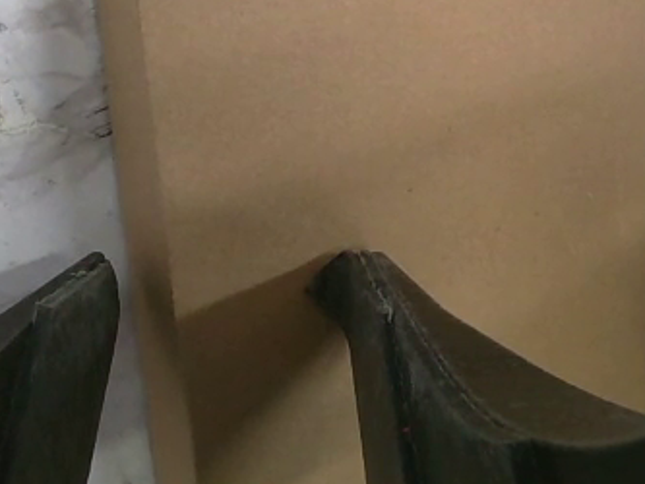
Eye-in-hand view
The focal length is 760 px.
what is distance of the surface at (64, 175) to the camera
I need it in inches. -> 5.9
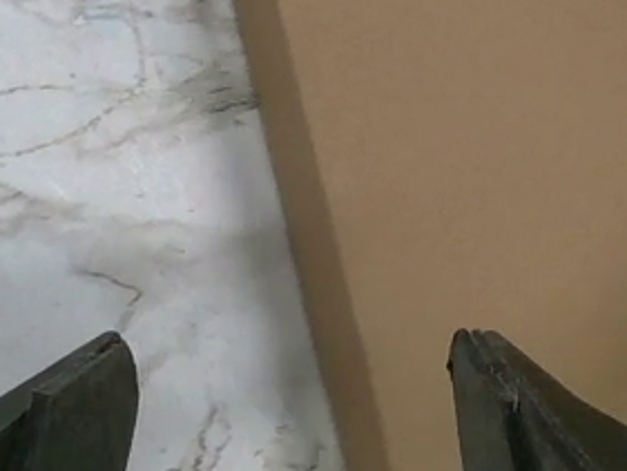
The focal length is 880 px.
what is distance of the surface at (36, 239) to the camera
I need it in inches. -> 8.1
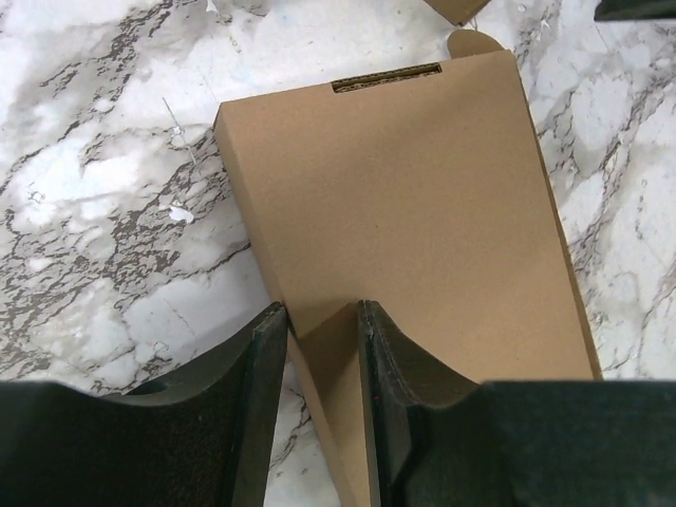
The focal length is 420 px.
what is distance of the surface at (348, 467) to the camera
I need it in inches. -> 5.9
